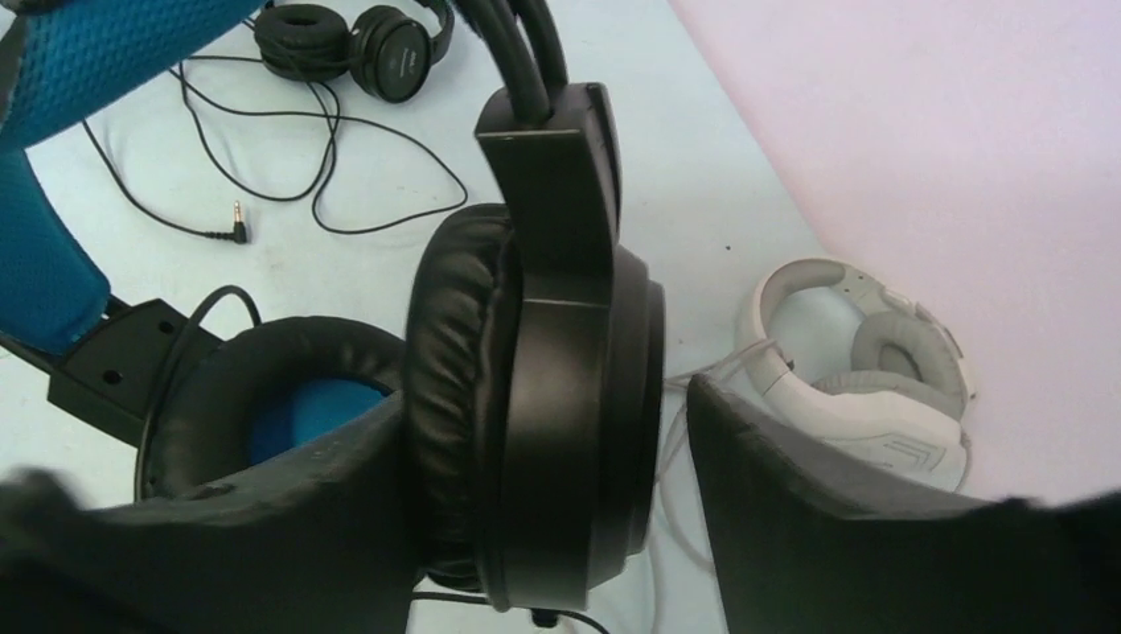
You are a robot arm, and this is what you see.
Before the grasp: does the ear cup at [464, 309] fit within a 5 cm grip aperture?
Yes.
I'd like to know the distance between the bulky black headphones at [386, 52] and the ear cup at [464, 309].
That's roughly 40.0 cm.
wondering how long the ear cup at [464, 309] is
About 7.8 cm, I think.
